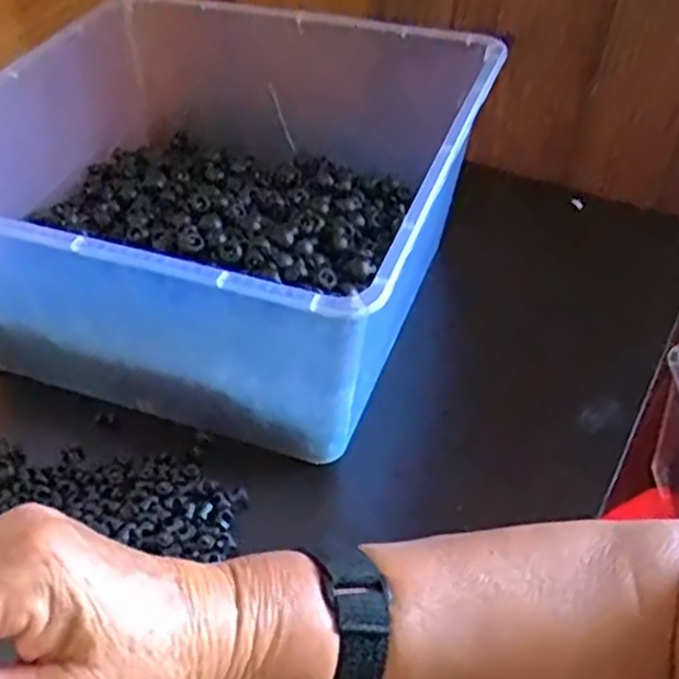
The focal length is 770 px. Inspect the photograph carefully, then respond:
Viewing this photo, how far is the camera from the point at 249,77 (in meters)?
0.61

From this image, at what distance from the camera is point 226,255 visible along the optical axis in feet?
1.55

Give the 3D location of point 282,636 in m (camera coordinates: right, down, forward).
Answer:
(-0.021, 0.108, 0.273)

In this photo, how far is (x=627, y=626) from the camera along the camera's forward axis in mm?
305

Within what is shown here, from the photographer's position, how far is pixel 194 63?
60.8cm

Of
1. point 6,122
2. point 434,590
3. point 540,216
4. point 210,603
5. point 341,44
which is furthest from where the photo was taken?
point 540,216

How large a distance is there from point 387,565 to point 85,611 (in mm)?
127

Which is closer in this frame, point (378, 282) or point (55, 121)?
point (378, 282)

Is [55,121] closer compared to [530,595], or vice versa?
[530,595]

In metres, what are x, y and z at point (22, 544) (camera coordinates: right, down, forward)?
(-0.096, 0.062, 0.227)

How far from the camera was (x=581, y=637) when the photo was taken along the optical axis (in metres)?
0.31

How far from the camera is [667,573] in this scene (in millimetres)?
314

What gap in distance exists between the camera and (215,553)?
39.8 centimetres

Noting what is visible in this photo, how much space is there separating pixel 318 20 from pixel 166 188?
6.31 inches

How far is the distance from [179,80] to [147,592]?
1.542ft

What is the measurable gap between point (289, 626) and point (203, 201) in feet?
1.11

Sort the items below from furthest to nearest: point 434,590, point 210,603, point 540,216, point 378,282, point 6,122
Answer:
point 540,216 > point 6,122 > point 378,282 > point 434,590 > point 210,603

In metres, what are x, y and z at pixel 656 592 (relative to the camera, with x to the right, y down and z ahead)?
(0.126, 0.101, 0.307)

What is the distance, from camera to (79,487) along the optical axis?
425 millimetres

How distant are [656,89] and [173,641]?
24.65 inches

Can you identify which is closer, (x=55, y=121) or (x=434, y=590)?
(x=434, y=590)

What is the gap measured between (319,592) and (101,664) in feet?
0.29

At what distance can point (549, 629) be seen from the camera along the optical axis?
30.5 centimetres
